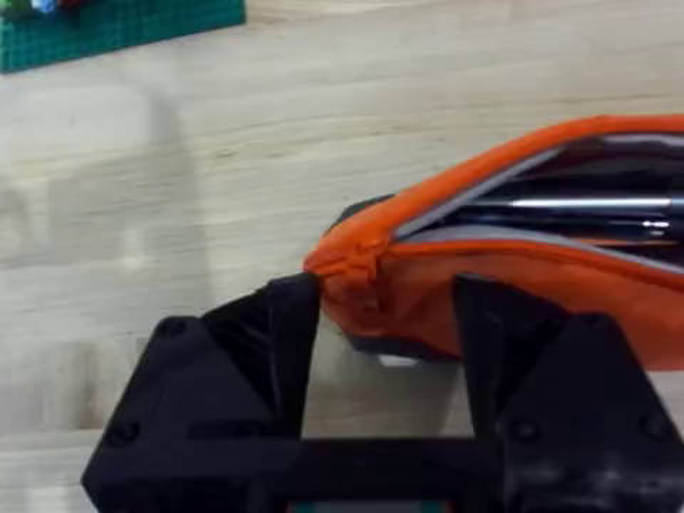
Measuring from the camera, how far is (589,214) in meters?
0.220

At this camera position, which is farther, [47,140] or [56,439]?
[47,140]

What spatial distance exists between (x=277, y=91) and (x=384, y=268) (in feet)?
0.522

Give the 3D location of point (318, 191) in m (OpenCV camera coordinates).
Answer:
(-0.013, -0.036, 0.291)

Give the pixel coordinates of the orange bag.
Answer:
(546, 285)

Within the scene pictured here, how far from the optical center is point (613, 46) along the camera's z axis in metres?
0.276

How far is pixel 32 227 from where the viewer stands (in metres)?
0.320

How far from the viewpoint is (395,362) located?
0.869 ft

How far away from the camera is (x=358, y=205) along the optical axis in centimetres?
27.5

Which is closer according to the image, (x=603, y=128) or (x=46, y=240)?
(x=603, y=128)

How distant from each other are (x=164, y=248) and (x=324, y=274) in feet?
0.435

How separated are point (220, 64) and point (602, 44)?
22.1 centimetres

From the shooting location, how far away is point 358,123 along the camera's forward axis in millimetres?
295

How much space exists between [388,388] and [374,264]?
3.69 inches

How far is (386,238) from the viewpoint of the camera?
19.3cm

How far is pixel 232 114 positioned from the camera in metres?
0.310

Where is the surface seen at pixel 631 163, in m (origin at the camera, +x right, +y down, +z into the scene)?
(0.124, -0.040, 0.213)

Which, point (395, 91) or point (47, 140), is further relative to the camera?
point (47, 140)
